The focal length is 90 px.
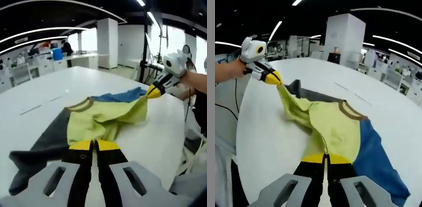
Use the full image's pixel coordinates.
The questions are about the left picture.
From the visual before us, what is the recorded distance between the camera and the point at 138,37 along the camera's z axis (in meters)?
3.447

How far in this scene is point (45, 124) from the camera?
0.882ft

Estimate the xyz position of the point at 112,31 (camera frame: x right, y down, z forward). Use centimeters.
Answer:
(51.0, -331.5, 326.2)

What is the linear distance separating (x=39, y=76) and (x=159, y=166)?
95.96 inches

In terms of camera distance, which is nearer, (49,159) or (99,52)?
(49,159)

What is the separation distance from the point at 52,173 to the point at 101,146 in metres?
0.061

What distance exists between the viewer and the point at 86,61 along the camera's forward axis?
2762 millimetres

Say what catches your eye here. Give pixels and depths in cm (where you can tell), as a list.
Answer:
- garment (94, 121): 28.6 cm
- white tabletop (4, 112)

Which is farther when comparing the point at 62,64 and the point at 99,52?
the point at 99,52

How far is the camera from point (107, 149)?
0.283 feet

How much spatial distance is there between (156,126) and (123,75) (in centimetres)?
338.5

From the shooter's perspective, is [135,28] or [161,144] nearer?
[161,144]

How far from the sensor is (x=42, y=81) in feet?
2.054

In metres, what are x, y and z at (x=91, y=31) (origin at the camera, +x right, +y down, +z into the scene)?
(-0.558, -4.294, 4.226)

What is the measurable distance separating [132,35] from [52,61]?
4.045 m

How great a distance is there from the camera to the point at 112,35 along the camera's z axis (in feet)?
11.085

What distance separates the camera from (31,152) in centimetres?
14.6

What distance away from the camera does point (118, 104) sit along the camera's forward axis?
1.231 ft
